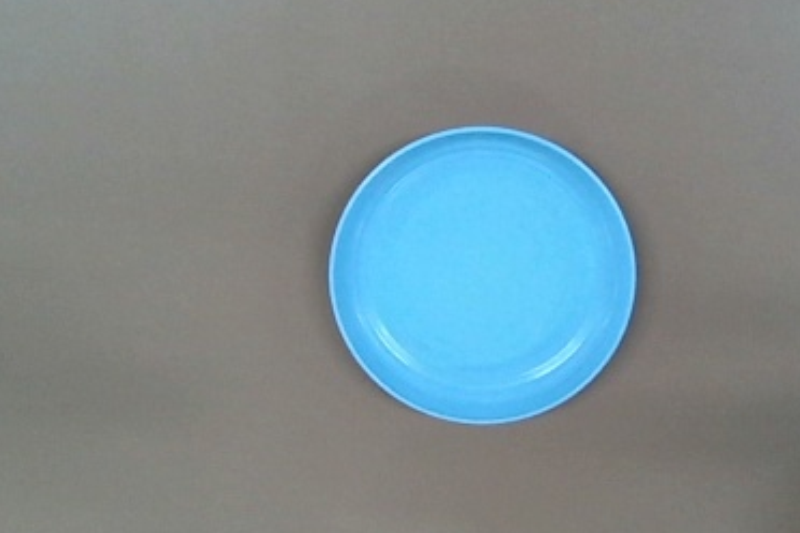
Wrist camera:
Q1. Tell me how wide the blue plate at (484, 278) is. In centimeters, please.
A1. Roughly 20.4 cm

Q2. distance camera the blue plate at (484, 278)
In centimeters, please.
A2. Roughly 56.3 cm

